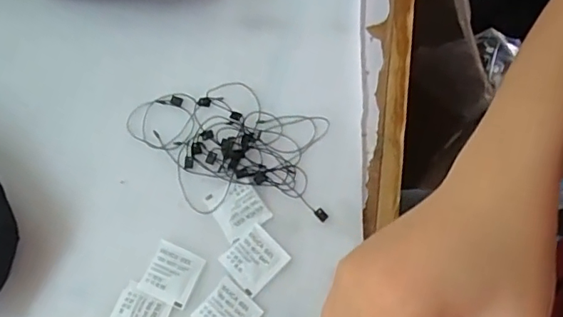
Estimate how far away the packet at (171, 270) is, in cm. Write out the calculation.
Opposite edges: (184, 248), (159, 299)
True size ≈ 4.3 cm
Size in pixels = √((184 - 159)² + (299 - 248)²) = 57 px
Focal length ≈ 530 px
Distance from the camera = focal length × true size / size in pixels = 530 × 4.3 / 57 = 40.0 cm
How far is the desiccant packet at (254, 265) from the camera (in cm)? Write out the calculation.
Opposite edges: (233, 279), (274, 239)
True size ≈ 4.3 cm
Size in pixels = √((274 - 233)² + (279 - 239)²) = 57 px
Distance from the camera = focal length × true size / size in pixels = 530 × 4.3 / 57 = 40.0 cm
